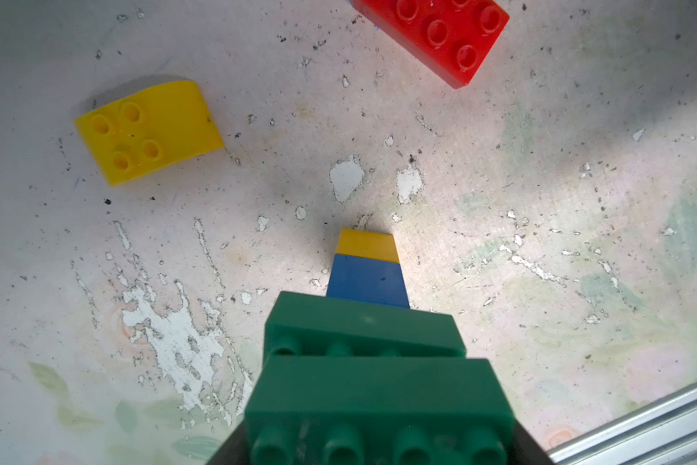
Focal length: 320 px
the yellow rounded brick at <148, 131> estimated length (centimeters)	5.8
proximity winner the yellow rounded brick at <148, 131> vs the top green brick at <376, 397>	top green brick
the red oblong brick at <428, 6> distance from viewpoint (centimeters)	13.7
